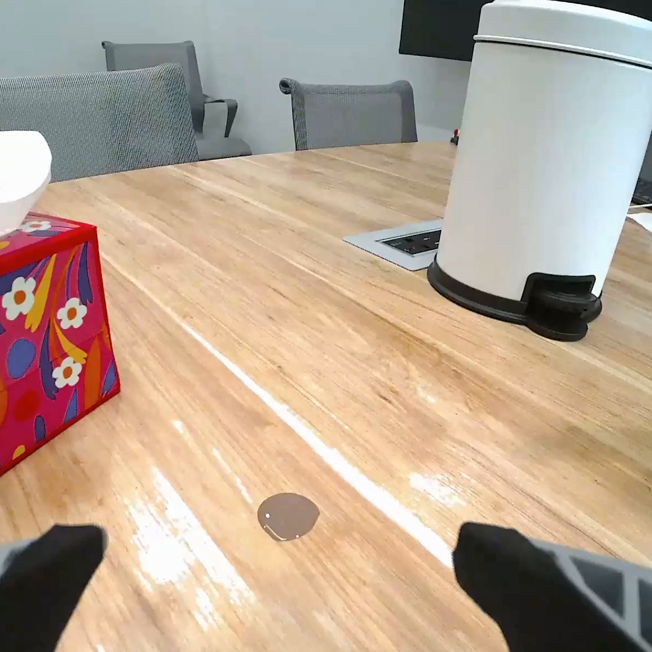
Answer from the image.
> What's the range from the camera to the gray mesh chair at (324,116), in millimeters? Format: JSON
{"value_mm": 1232}
